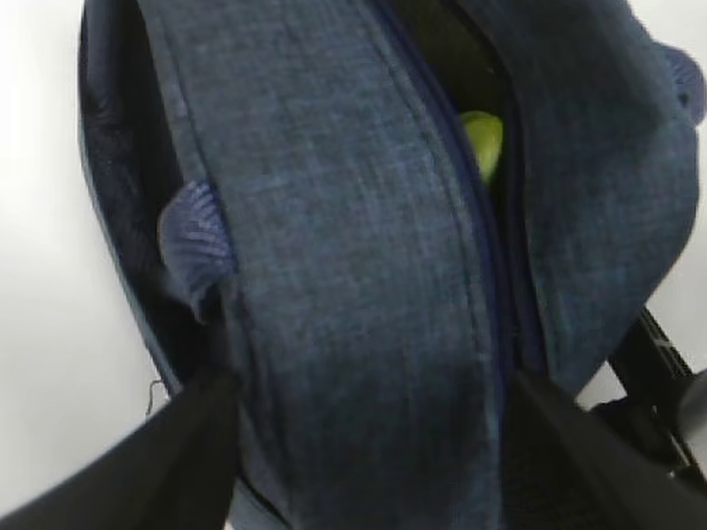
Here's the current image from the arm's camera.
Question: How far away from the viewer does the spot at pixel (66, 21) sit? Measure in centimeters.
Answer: Around 40.5 cm.

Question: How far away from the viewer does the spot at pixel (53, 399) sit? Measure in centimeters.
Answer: Around 31.0 cm.

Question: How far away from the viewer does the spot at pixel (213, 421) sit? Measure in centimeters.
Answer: Around 10.0 cm.

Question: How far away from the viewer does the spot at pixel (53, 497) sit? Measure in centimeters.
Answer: Around 7.7 cm.

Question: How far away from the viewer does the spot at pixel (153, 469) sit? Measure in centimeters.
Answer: Around 8.4 cm.

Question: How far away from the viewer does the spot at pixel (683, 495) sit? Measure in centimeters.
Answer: Around 8.2 cm.

